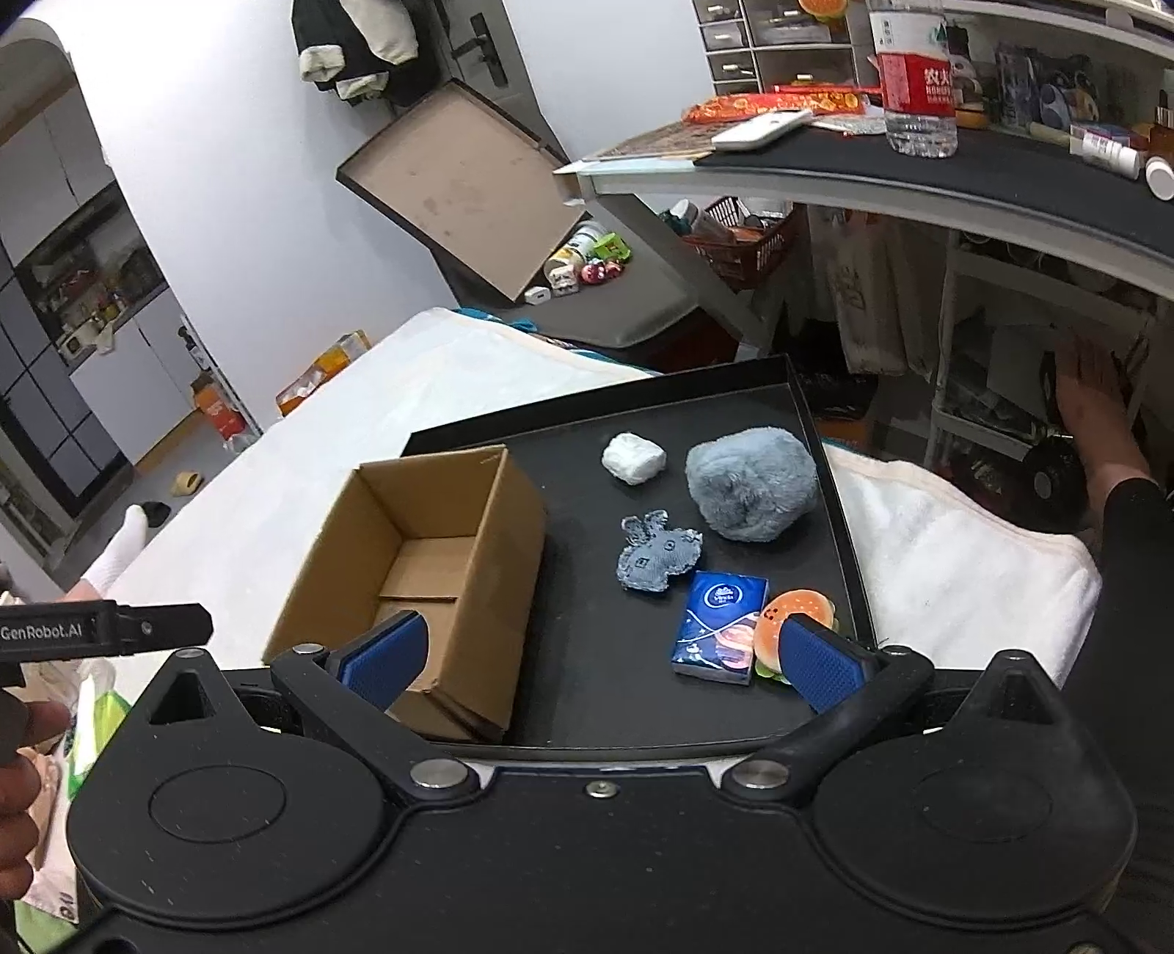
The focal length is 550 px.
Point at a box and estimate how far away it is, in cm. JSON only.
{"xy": [434, 534], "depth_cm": 46.7}
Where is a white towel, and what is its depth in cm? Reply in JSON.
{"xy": [960, 584], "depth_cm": 30.5}
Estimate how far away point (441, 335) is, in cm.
80.8
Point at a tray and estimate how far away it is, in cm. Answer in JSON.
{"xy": [596, 684], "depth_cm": 34.6}
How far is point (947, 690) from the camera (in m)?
0.07
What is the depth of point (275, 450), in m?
0.74
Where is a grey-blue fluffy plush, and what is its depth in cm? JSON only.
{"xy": [752, 481], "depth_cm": 34.5}
